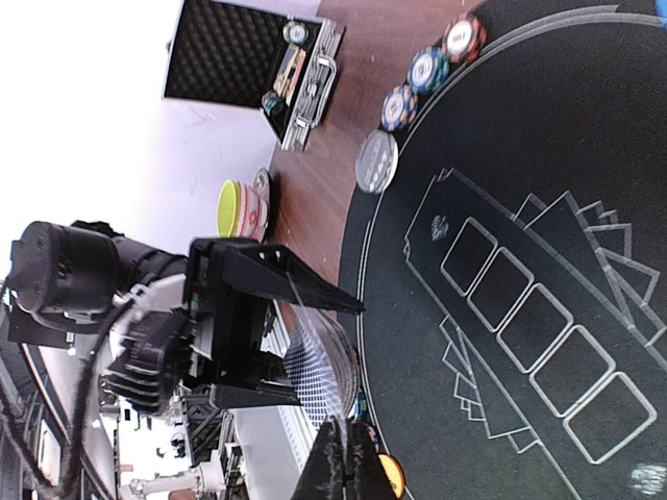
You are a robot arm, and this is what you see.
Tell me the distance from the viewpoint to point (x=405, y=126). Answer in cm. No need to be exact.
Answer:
Roughly 30 cm
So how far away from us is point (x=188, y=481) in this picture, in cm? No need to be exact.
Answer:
Roughly 90 cm
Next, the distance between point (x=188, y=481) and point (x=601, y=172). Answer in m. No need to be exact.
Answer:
Roughly 1.26 m
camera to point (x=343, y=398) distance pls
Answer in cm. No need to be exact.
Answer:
Roughly 15 cm
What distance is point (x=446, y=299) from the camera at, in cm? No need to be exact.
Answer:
Roughly 25 cm
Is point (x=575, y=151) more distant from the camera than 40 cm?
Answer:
No
